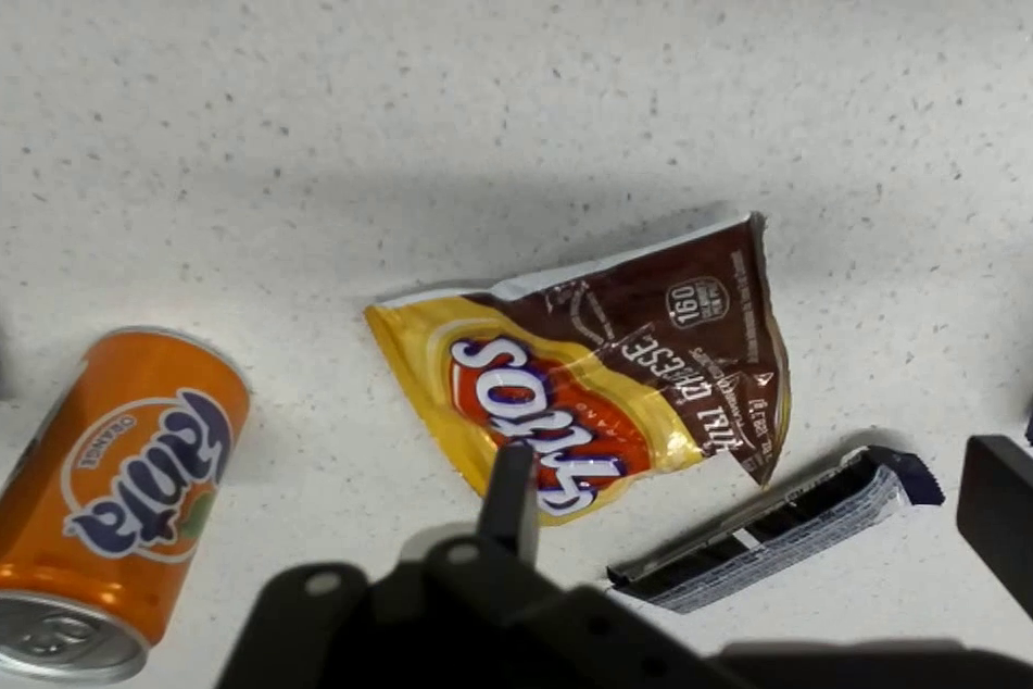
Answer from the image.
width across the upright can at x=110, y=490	57 mm
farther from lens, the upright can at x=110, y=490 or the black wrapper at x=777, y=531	The black wrapper
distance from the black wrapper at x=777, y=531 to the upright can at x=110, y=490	248 mm
